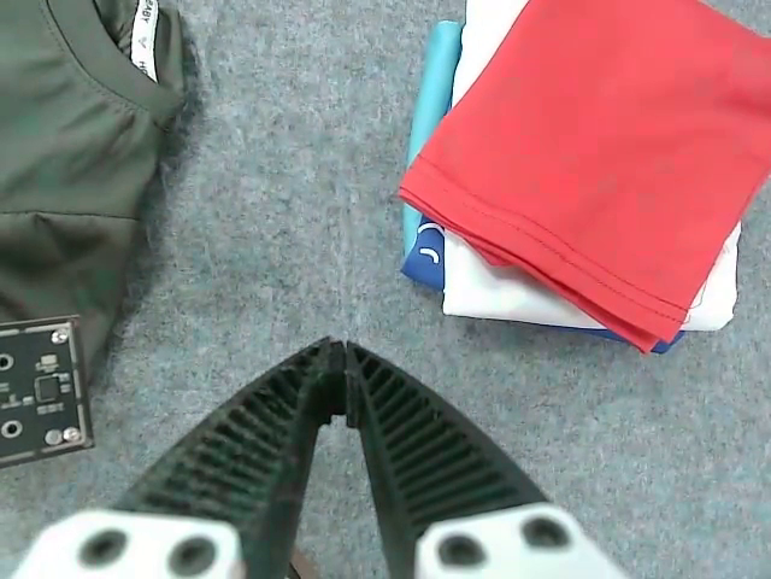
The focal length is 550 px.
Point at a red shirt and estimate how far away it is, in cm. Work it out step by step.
Pixel: (601, 156)
Endpoints: (486, 68), (741, 215)
Size in the image = √((741 − 486)² + (215 − 68)²) = 294 px
Real size ≈ 14.0 cm
Distance from the camera = focal length × real size ÷ size in the image = 550 × 14.0 ÷ 294 = 26.2 cm
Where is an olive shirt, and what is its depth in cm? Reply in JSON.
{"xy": [74, 144], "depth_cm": 25.9}
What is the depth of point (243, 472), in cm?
9.1
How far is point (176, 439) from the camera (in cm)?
27.4
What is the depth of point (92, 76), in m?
0.262
